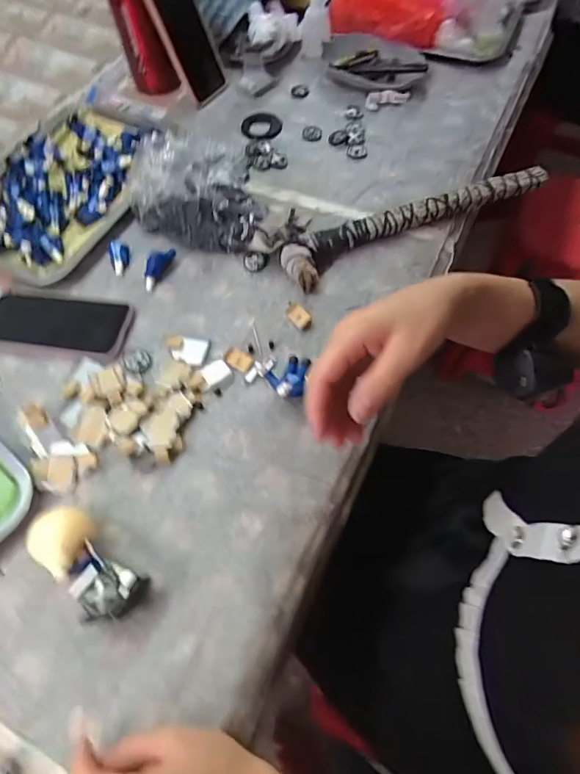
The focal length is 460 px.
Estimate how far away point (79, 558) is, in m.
0.344
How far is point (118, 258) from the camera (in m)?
0.545
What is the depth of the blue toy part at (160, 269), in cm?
54.1
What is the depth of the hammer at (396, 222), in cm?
55.2
